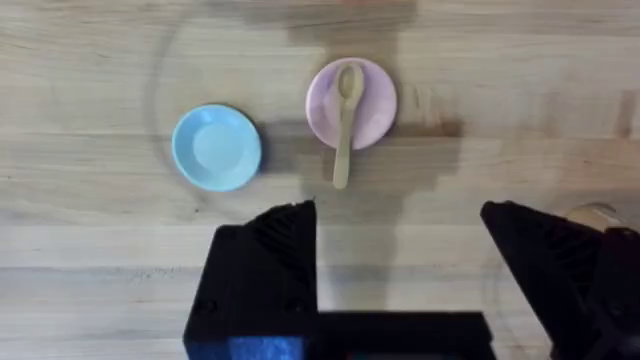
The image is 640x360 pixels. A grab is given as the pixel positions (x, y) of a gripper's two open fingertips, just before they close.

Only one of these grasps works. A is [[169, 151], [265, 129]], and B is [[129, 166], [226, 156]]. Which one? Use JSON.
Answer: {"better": "A", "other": "slips"}

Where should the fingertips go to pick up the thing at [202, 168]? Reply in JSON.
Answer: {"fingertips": [[179, 113], [257, 179]]}

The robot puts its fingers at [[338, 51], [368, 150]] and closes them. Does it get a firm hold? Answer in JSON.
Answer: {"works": true}

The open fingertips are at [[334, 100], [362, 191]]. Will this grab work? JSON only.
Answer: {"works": false, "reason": "finger_hits_object"}

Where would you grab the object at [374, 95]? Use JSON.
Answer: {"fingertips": [[308, 136], [403, 99]]}

